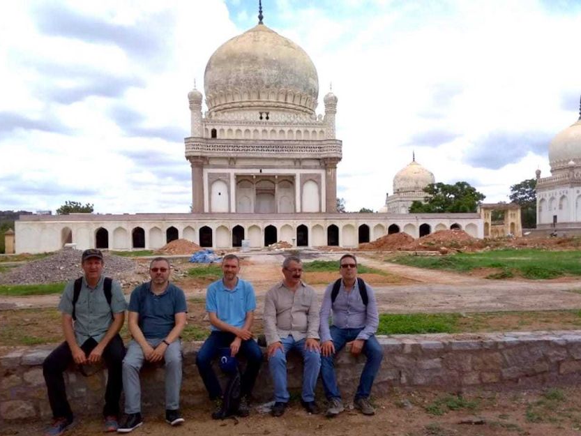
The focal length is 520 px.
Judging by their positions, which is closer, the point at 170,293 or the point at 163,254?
the point at 170,293

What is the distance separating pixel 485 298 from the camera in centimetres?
988

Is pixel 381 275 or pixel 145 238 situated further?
pixel 145 238

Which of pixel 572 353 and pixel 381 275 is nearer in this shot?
pixel 572 353

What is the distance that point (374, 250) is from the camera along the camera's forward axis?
3155 centimetres

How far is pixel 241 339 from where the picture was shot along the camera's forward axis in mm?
4844

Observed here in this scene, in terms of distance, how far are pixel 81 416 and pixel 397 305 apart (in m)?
5.75

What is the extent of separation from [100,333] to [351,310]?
7.73ft

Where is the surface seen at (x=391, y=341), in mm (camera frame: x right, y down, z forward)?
(1020, 1244, 5261)

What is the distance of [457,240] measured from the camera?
100ft

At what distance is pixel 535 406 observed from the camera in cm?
477

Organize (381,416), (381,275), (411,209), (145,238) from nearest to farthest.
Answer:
(381,416) < (381,275) < (145,238) < (411,209)

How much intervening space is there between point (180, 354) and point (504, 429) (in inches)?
113

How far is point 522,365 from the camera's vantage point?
524 cm

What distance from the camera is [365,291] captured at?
5.21 meters

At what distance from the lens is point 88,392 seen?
15.8 feet

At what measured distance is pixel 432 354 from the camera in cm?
518

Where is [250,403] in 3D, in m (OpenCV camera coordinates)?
(-0.38, 1.73, 4.90)

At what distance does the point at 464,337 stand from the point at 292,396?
6.15ft

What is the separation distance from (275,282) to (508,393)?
871 cm

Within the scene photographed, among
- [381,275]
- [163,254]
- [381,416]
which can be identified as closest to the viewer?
[381,416]

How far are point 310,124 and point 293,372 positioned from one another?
124 feet

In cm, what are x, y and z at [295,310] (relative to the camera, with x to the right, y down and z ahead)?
(5, 89, 507)
